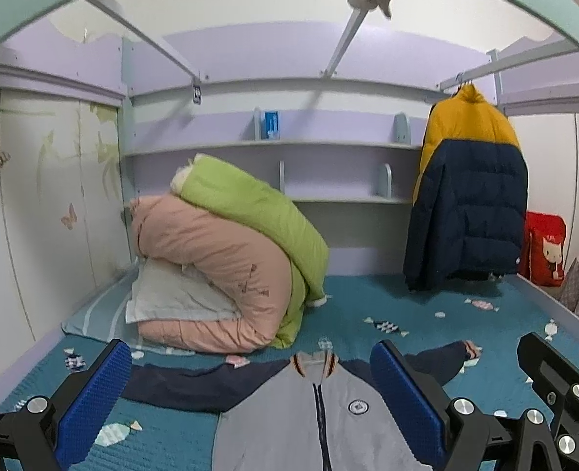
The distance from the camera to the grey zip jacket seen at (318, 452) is 499 millimetres.
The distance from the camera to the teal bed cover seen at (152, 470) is 408 millimetres.
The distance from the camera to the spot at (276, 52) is 1189 millimetres.
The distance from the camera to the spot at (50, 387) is 541 millimetres.
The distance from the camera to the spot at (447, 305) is 1133 millimetres.
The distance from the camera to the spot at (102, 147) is 1064 millimetres.
